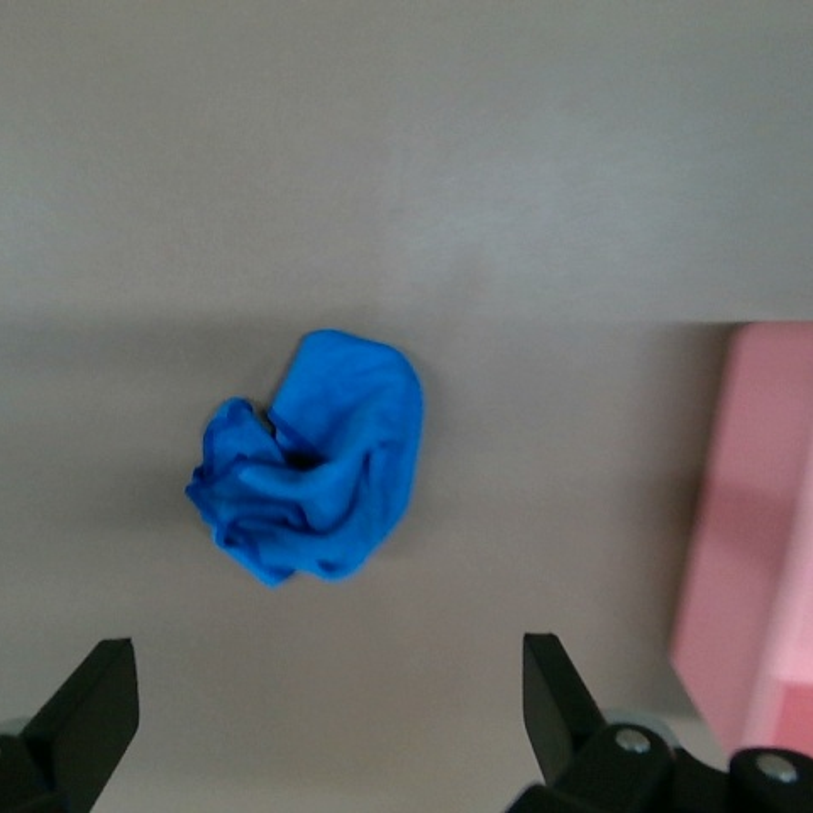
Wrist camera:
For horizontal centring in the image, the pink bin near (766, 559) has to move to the left.
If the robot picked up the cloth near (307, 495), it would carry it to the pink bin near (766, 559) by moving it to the right in the frame.
